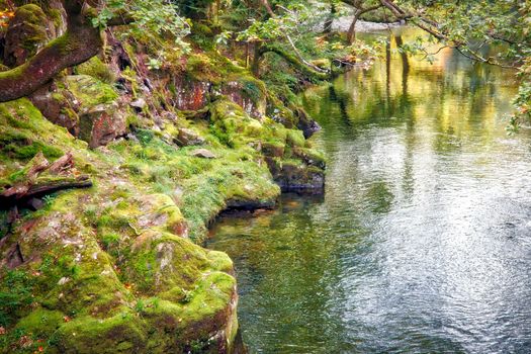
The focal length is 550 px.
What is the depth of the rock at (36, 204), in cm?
1268.0
